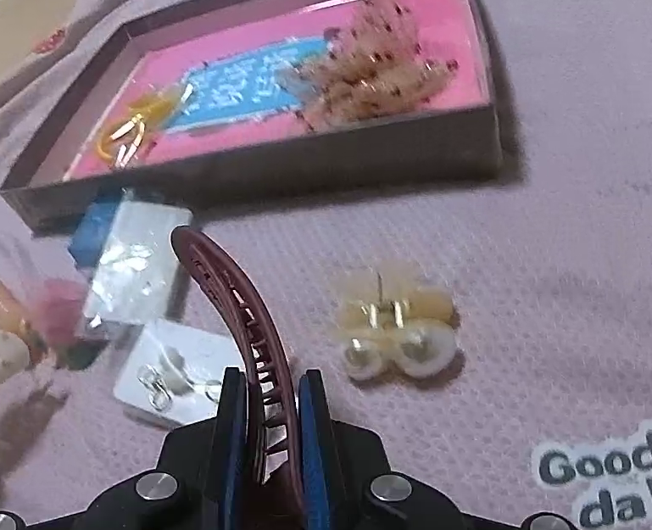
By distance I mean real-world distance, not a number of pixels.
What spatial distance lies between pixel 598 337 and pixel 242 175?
6.87 inches

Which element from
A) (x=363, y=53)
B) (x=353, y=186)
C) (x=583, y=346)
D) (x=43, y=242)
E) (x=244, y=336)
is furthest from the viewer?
(x=43, y=242)

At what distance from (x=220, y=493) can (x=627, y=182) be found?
0.686 ft

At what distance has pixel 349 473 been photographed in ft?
0.268

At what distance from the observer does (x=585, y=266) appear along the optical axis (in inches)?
7.27

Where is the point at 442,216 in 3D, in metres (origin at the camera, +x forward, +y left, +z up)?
(0.223, -0.051, 0.021)

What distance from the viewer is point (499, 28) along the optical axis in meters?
0.298

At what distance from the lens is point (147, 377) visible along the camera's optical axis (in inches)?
7.71

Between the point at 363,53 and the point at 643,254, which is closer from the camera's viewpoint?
the point at 643,254

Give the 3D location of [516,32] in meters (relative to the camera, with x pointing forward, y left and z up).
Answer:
(0.291, -0.124, 0.145)

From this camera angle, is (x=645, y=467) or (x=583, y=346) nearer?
(x=645, y=467)

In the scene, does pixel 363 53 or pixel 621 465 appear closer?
pixel 621 465

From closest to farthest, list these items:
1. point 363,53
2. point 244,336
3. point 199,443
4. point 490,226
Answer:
point 199,443 → point 244,336 → point 490,226 → point 363,53

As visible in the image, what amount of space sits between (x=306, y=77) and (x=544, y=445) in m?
0.225

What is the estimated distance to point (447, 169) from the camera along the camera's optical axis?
233 mm

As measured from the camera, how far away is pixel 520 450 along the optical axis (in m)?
0.153

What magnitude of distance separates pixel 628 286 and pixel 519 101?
0.125 meters

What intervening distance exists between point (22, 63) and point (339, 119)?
456mm

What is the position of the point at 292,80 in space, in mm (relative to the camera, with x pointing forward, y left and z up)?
(287, 18, 106)

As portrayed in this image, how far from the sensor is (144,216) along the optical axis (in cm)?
24.9

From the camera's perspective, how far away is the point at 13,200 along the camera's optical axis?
29.2 cm

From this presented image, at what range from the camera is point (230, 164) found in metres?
0.243
